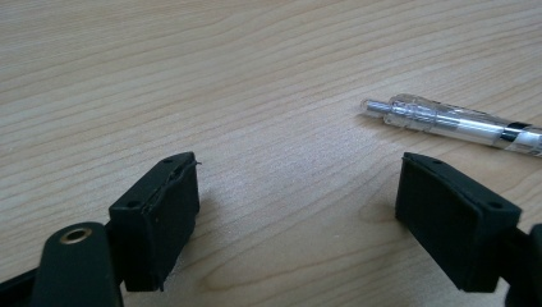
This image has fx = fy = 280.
pixel (171, 51) range from camera: 14.5 centimetres
pixel (248, 69) range from camera: 13.9 centimetres
the pen at (462, 124) range from camera: 11.4 centimetres
